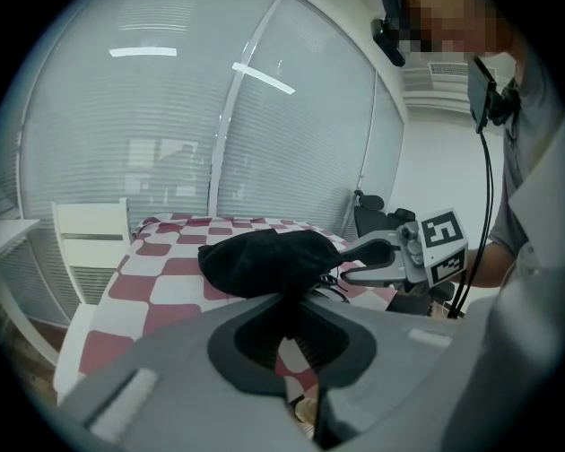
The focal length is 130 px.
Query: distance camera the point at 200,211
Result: 52.9 cm.
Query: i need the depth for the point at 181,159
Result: 42.0 cm.
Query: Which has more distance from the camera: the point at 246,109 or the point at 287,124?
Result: The point at 287,124.
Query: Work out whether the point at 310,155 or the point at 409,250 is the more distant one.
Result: The point at 310,155.
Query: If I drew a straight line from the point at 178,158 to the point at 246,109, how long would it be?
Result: 34.5 cm.
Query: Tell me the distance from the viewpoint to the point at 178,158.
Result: 41.3 cm.
